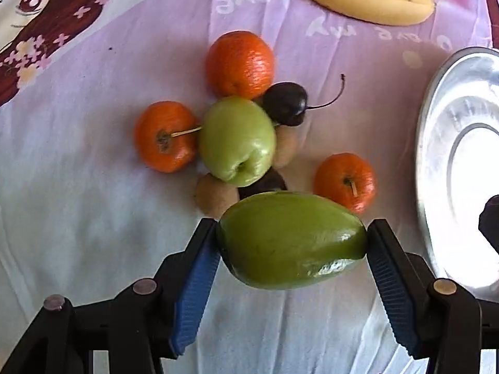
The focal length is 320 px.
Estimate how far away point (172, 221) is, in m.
0.159
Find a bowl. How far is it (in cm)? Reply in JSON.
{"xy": [485, 162], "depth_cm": 24.4}
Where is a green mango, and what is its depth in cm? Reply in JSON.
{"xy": [293, 240], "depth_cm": 9.8}
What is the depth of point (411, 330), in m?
0.066
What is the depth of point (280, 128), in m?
0.177
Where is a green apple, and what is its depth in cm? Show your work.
Position in the image: (237, 139)
Edges: (219, 179), (255, 103)
Span in the image = √((255 − 219)² + (179 − 103)²) = 84 px
Actual span ≈ 3.9 cm
Distance from the camera = focal length × actual span ÷ span in the image = 320 × 3.9 ÷ 84 = 14.9 cm
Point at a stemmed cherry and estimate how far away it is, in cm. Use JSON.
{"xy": [286, 103], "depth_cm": 17.7}
